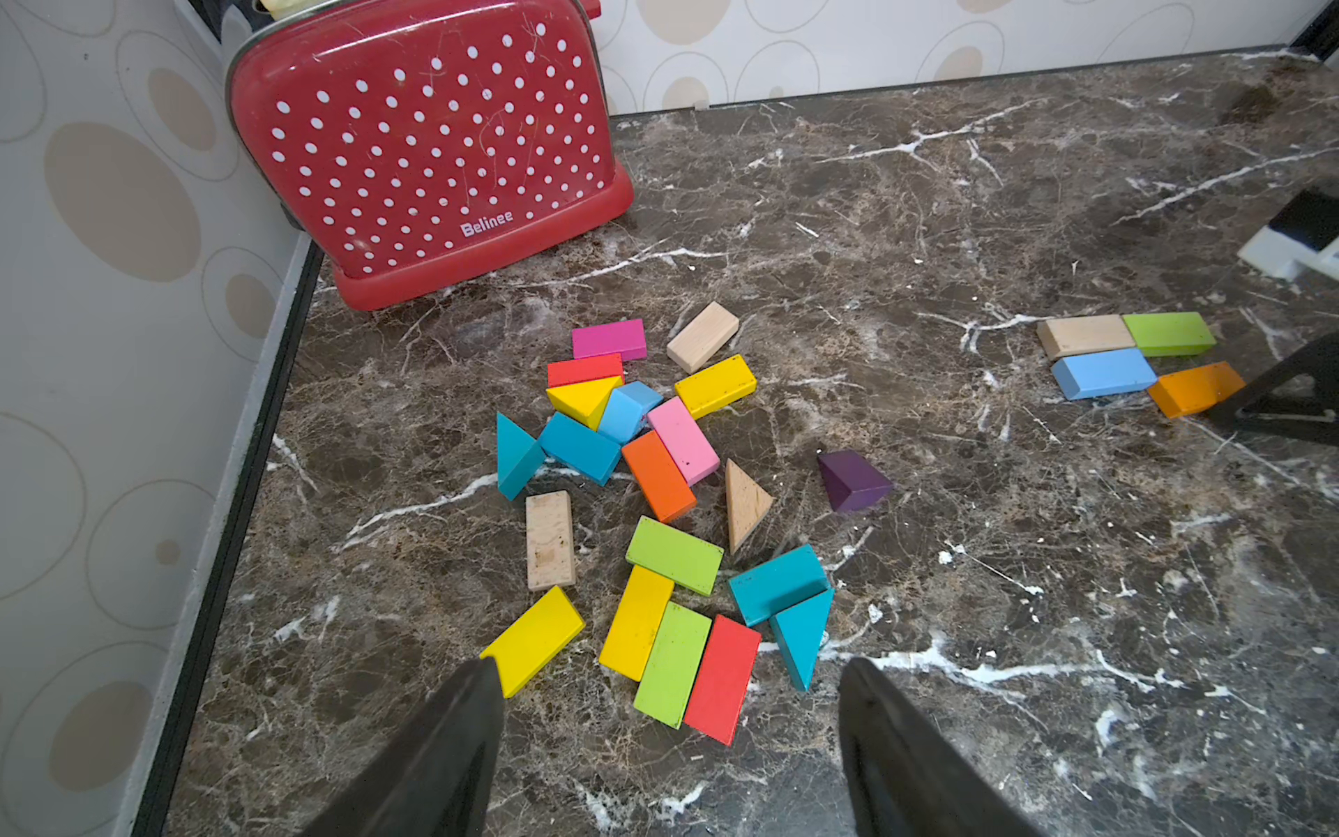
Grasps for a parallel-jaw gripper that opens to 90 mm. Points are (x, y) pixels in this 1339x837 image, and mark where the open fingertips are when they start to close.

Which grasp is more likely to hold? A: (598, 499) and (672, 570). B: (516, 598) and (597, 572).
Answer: B

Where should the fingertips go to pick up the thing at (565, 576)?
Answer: [[519, 591], [593, 573]]

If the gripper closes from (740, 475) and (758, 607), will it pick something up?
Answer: No

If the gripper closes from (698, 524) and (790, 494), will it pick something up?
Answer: Yes

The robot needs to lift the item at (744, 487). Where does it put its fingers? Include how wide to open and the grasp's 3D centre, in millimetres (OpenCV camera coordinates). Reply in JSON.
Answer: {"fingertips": [[711, 511], [782, 510]], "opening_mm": 50, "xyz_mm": [59, 61, 331]}

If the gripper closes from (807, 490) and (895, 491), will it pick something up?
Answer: Yes

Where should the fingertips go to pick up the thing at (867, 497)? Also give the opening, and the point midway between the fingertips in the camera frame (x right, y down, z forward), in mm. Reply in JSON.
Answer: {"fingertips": [[798, 471], [899, 486]], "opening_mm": 70, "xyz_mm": [132, 41, 335]}

